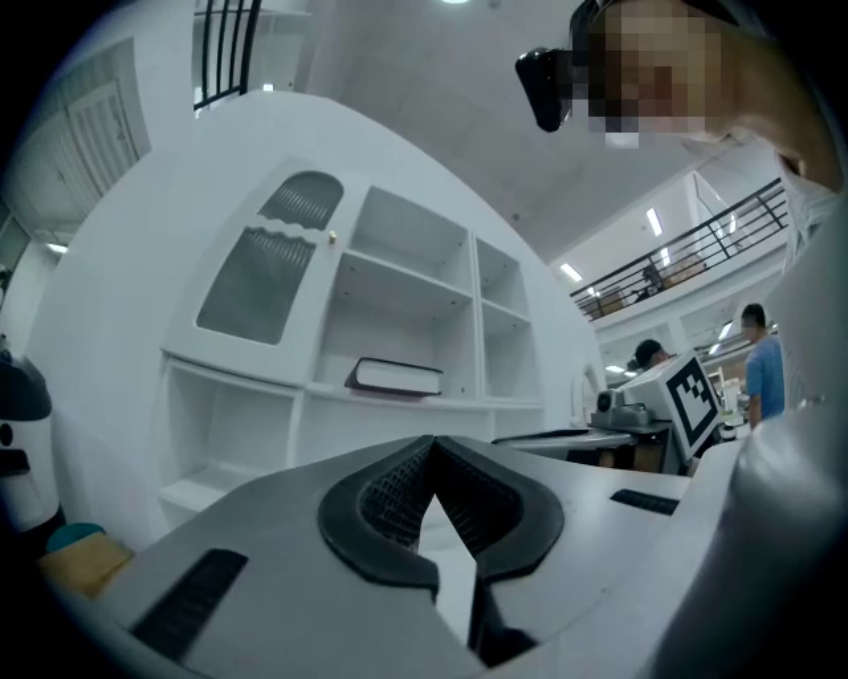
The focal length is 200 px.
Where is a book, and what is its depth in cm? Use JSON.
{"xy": [394, 379], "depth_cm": 33.7}
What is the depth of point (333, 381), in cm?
55.9
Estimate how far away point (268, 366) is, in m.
0.290
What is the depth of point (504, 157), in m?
2.881
